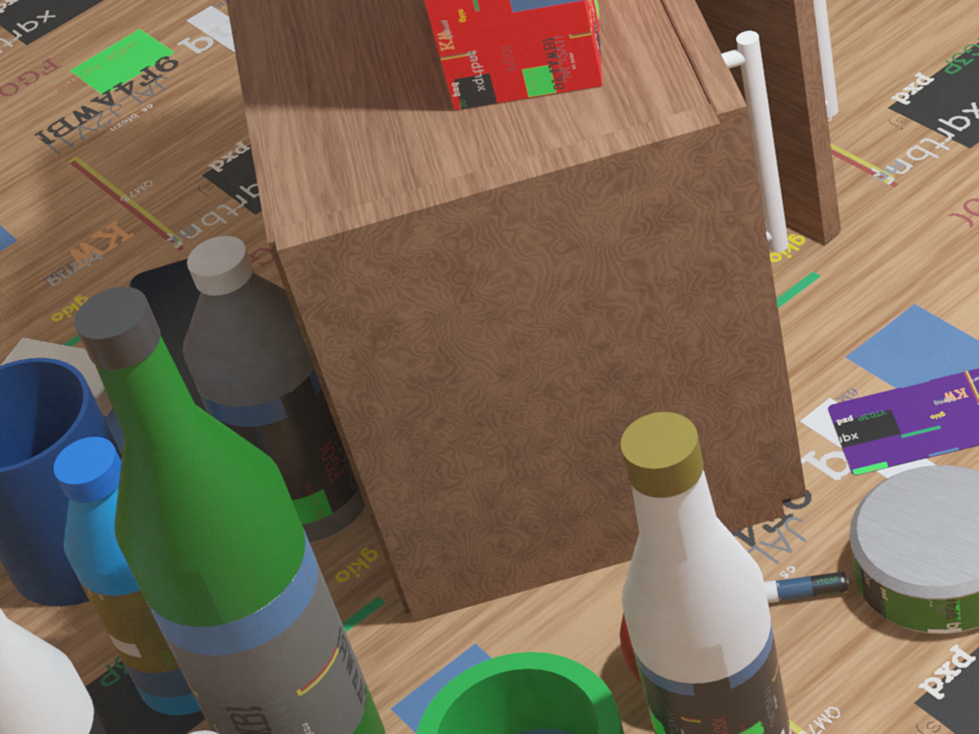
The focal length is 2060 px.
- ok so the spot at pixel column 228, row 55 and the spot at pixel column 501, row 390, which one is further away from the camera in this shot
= spot at pixel column 228, row 55
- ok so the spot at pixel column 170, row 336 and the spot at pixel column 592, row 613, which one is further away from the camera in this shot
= spot at pixel column 170, row 336
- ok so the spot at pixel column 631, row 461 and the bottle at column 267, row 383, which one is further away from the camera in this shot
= bottle at column 267, row 383
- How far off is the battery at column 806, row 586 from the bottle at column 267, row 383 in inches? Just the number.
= 11.3
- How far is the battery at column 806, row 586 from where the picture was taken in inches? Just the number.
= 39.9
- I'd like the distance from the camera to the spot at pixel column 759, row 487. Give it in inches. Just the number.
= 41.1
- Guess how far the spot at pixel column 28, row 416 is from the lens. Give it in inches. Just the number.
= 44.6
